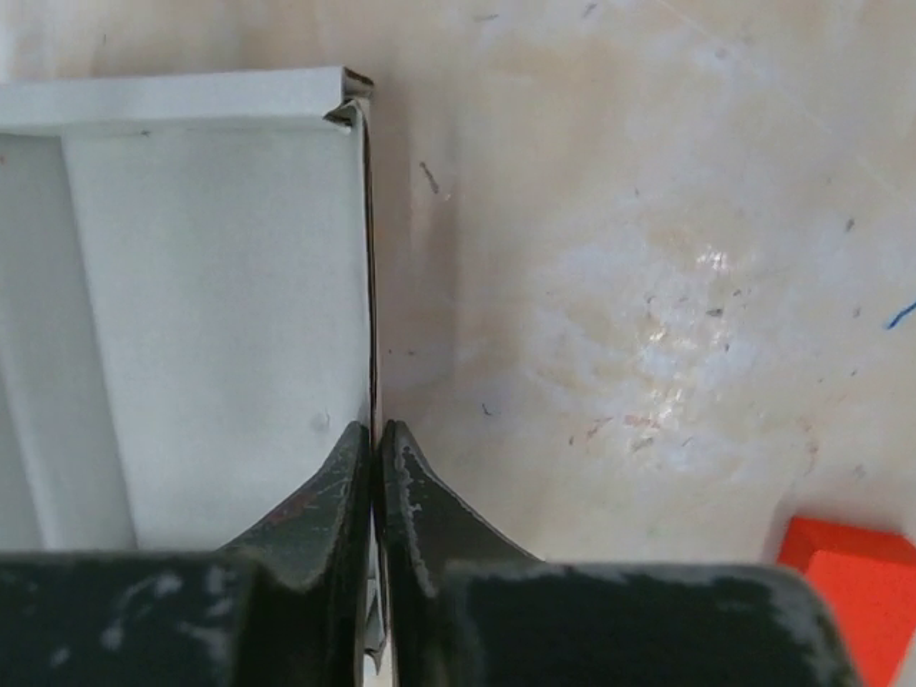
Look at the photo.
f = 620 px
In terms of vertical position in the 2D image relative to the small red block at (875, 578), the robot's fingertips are further up.
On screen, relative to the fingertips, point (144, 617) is lower.
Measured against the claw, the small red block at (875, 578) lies right.
